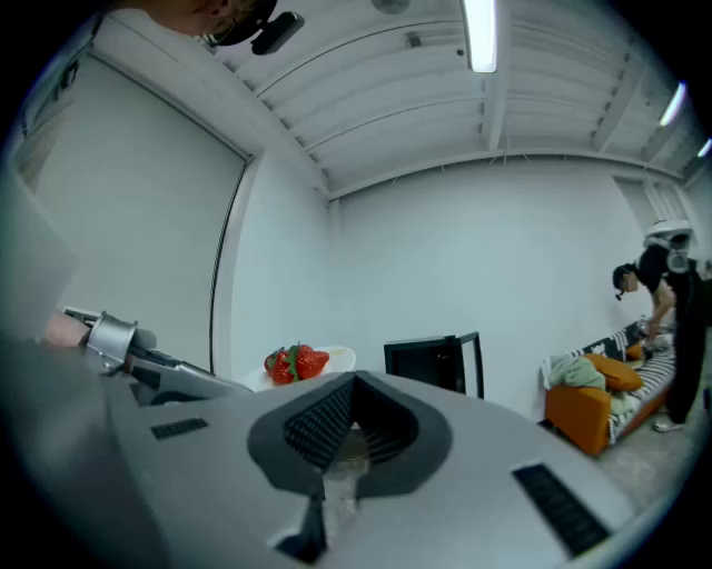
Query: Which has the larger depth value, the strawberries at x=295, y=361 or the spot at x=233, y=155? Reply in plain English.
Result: The spot at x=233, y=155 is the more distant one.
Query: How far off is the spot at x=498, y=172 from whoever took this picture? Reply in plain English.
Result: Depth: 1.30 metres.
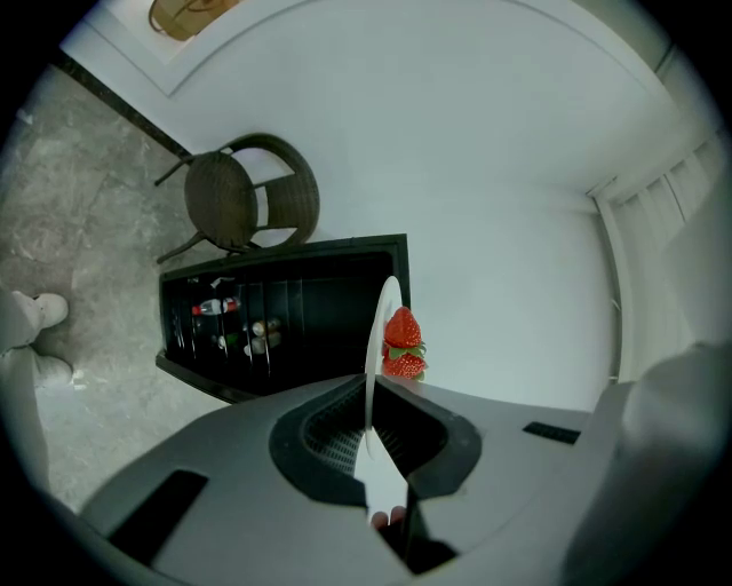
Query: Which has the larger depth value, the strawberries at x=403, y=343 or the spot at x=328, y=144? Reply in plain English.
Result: The spot at x=328, y=144 is the more distant one.
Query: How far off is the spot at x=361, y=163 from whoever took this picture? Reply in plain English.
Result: Depth: 0.80 metres.
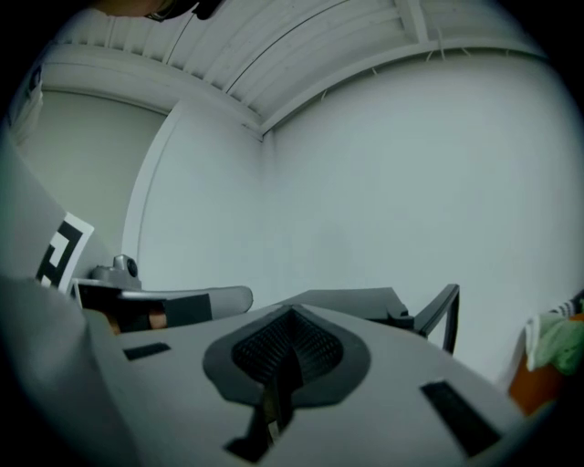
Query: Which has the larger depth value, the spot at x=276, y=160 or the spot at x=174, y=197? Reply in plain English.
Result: The spot at x=276, y=160 is the more distant one.
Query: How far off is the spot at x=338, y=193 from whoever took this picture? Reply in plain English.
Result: Depth: 0.89 metres.
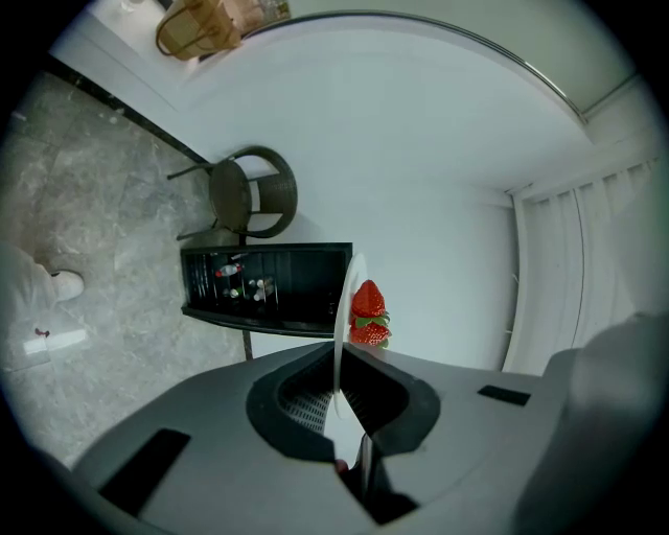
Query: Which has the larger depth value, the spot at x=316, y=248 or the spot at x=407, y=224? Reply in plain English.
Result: The spot at x=407, y=224 is the more distant one.
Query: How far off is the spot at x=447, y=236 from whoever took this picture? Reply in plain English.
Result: Depth: 1.15 metres.
